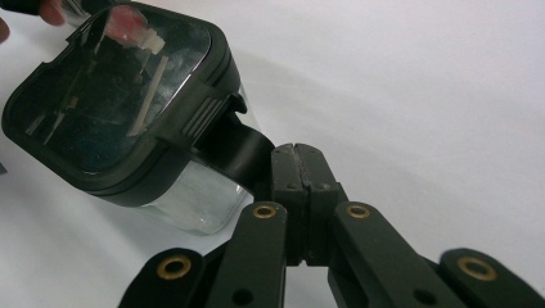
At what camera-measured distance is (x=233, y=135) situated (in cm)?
9.7

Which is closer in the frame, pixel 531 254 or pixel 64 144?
pixel 64 144

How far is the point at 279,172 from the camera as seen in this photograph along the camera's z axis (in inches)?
3.36

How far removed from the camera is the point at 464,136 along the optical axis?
0.15 metres

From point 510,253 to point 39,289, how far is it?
0.25 metres

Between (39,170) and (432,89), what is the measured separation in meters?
0.28

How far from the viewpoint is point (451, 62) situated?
17.5 centimetres

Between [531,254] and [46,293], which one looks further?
[46,293]

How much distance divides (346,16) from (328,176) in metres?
0.18

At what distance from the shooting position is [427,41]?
18.7cm

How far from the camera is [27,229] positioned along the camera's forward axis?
184mm

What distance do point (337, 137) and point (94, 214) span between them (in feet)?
0.53

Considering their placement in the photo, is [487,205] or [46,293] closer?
[487,205]

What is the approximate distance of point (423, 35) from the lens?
0.623 feet

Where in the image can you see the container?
[117, 96]

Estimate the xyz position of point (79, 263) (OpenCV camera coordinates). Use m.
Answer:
(-0.115, 0.065, 0.165)

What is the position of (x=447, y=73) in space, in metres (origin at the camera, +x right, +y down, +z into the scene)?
(0.110, -0.050, 0.172)

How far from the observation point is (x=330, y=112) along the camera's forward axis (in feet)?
0.58
